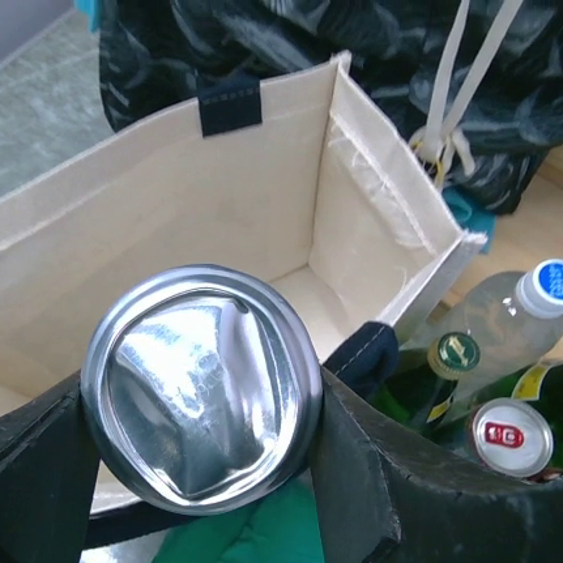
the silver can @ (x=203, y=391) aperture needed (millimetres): 53
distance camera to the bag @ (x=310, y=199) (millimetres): 422
